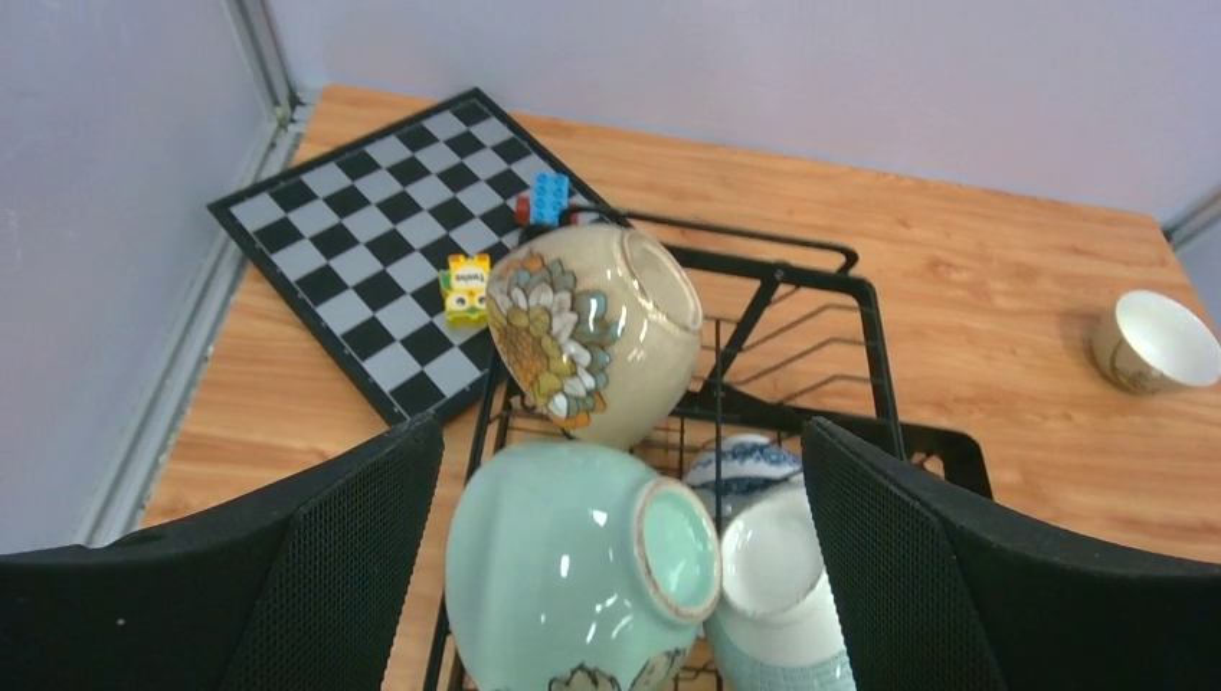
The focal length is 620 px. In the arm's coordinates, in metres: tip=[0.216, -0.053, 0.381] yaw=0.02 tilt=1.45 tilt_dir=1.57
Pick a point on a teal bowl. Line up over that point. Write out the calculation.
Teal bowl: pixel (582, 550)
Spot straight below the gripper: (579, 529)
Offset right in the picture ~ 0.002 m
Offset up in the picture ~ -0.008 m
Picture right, in the arm's axes = (cos(yaw), sin(yaw)) = (cos(0.02), sin(0.02)) = (1.000, 0.020)
Picture up, in the arm's axes = (-sin(yaw), cos(yaw)) = (-0.020, 1.000)
Move = offset right * picture right + offset up * picture up = 0.002 * (1.000, 0.020) + (-0.008) * (-0.020, 1.000) = (0.002, -0.008) m
New position = tip + move = (0.216, -0.053) + (0.002, -0.008) = (0.218, -0.061) m
Length of the move = sqrt(0.002**2 + (-0.008)**2) = 0.008 m
Lined up before moving (within 0.02 m)? 0.008 < 0.02, so yes
